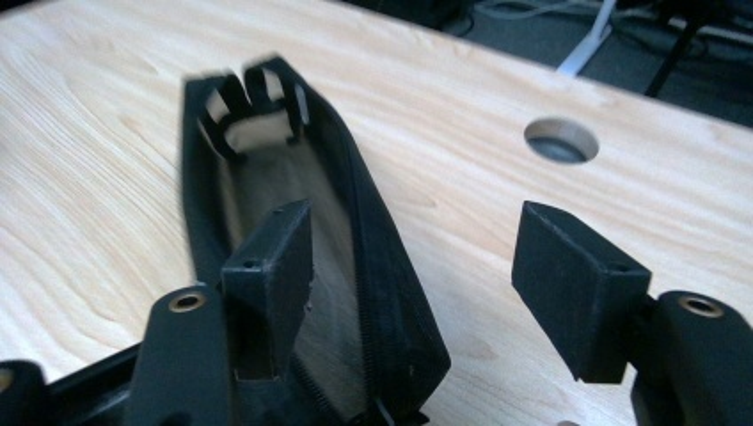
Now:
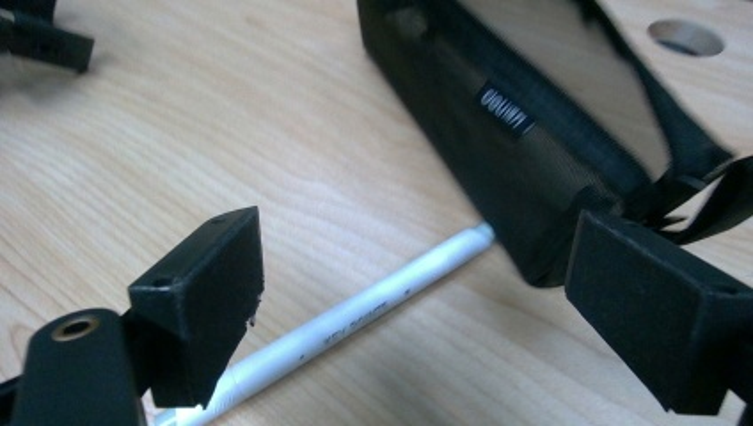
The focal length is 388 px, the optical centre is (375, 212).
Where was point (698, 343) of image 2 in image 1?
on the gripper
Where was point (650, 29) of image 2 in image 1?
[530, 129]
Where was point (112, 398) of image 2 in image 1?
on the gripper
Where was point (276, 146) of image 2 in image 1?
[91, 274]
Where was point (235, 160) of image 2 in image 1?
[42, 292]
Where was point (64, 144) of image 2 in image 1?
out of view
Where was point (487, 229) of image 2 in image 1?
hidden
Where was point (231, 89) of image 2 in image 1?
[74, 202]
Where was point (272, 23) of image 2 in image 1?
[146, 123]
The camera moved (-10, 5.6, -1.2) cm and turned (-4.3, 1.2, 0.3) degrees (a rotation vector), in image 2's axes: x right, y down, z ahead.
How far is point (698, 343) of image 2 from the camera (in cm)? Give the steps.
Same point in image 1: it moves with the camera, so can't triangulate
Depth by eye ≈ 6.2 cm
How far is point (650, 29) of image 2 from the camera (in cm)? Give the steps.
Same point in image 1: (530, 129)
Lens distortion: small
With the camera's turn undone = (530, 129) rotated by (4.3, -1.2, -0.3) degrees = (523, 98)
Shift in x = 523 - 650 = -127 px
Pixels from centre = 523 - 375 = 148 px
Depth = (focal length × move right - pixels from centre × move ahead) / shift = (388 × (-10) - 148 × (-1.2)) / (-127) = (-3880 - (-177.6)) / (-127) = -3702.4 / (-127) = 29.2 cm
